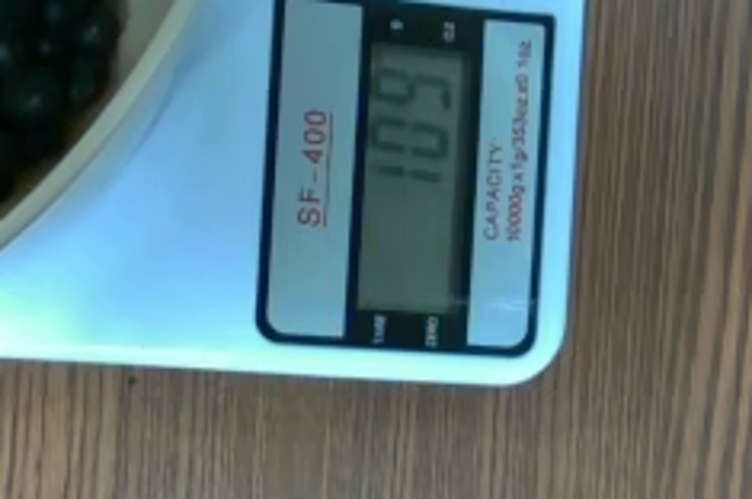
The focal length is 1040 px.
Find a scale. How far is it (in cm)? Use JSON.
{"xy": [321, 235], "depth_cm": 20.0}
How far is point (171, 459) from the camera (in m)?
0.221
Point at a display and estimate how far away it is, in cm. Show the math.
Location: (414, 148)
Endpoints: (410, 312), (416, 50)
Span in the image = sqrt((416 - 410)^2 + (312 - 50)^2) = 262 px
True span ≈ 5.1 cm
Distance from the camera = focal length * true span / span in the image = 1040 * 5.1 / 262 = 20.2 cm
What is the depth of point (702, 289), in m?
0.223
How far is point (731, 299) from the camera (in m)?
0.223
